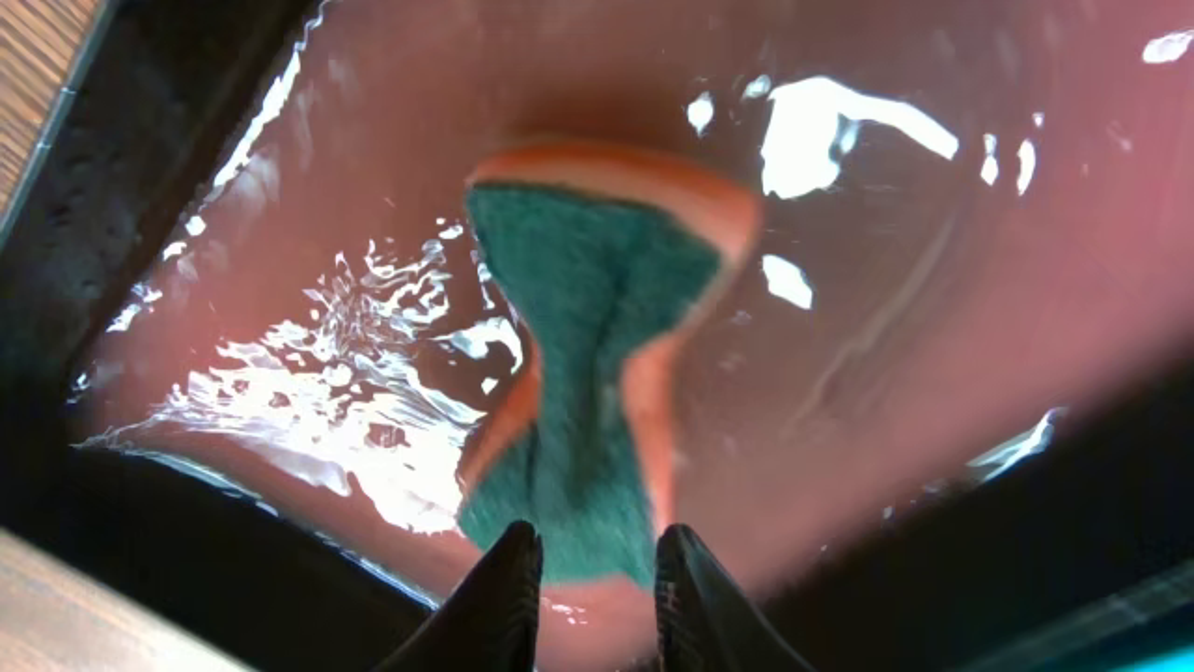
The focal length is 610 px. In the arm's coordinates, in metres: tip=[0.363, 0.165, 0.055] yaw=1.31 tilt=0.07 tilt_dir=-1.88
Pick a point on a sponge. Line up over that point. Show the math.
Sponge: pixel (603, 458)
Spot straight below the gripper: (604, 461)
Offset right in the image ~ -0.001 m
Offset up in the image ~ 0.000 m
Image right, in the arm's axes = (cos(yaw), sin(yaw)) = (cos(1.31), sin(1.31)) = (0.258, 0.966)
Image up, in the arm's axes = (-sin(yaw), cos(yaw)) = (-0.966, 0.258)
Move = offset right * image right + offset up * image up = -0.001 * (0.258, 0.966) + 0.000 * (-0.966, 0.258) = (0.000, -0.001) m
Target = tip + move = (0.363, 0.165) + (0.000, -0.001) = (0.363, 0.164) m
Length of the move = sqrt(0.000**2 + (-0.001)**2) = 0.001 m
Lined up already (within 0.02 m)? 0.001 < 0.02, so yes
